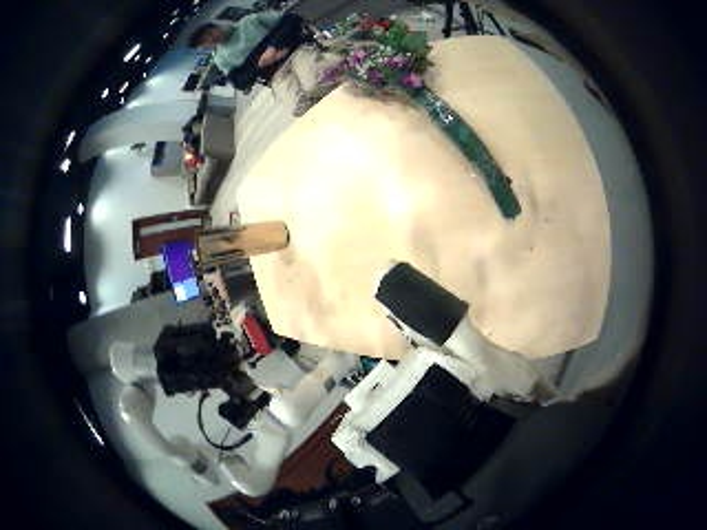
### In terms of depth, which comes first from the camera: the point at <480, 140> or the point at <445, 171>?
the point at <480, 140>

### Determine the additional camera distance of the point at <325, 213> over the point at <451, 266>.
14.1 centimeters

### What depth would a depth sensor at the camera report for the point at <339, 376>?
48.6 centimeters

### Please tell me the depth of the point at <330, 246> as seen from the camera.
45.2 centimeters

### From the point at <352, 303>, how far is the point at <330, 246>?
16.9 centimeters

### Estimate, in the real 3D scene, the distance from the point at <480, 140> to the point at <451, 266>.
23.3 centimeters

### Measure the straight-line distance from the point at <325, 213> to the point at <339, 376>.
51.5 centimeters

